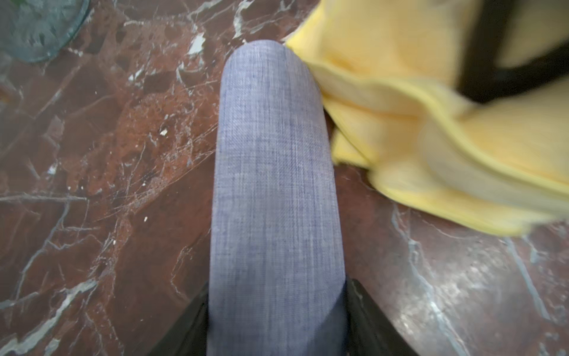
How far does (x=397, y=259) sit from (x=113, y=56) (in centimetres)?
29.4

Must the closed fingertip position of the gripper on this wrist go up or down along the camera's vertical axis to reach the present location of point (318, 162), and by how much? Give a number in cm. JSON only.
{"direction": "up", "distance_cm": 5.7}

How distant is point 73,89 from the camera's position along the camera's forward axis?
20.5cm

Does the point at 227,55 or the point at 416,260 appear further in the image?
the point at 227,55

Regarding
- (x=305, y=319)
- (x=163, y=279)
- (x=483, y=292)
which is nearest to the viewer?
(x=305, y=319)

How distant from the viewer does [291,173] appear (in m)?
0.09

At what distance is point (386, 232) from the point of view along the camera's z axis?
10.8 centimetres

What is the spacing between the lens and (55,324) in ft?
0.49

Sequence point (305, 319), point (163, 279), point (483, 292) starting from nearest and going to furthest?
point (305, 319), point (483, 292), point (163, 279)

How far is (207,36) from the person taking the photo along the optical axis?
0.17m

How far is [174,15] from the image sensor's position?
7.52 inches

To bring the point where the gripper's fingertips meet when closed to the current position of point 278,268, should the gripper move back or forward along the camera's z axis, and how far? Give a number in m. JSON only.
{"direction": "back", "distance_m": 0.021}

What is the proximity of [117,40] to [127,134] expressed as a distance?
10.8 cm

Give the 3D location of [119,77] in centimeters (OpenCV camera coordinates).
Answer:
(-15.7, -9.0, 19.2)

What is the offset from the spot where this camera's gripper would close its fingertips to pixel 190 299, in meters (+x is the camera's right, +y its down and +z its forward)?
(-0.060, 0.023, 0.032)

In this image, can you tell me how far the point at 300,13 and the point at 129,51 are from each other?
0.555ft

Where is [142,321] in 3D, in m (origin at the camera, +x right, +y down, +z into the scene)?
(-0.094, 0.090, 0.132)

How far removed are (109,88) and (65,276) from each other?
0.514ft

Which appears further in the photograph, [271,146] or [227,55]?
[227,55]

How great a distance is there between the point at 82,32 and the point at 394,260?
362 mm

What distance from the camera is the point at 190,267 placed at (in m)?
0.13

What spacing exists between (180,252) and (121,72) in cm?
17.6

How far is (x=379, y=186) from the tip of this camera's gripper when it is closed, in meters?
0.07

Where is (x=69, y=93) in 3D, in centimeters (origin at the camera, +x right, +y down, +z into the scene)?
(-22.0, -8.0, 20.5)

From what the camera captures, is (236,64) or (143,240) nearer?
(236,64)

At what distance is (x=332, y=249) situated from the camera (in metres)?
0.09

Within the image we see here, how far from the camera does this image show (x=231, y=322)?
69 mm
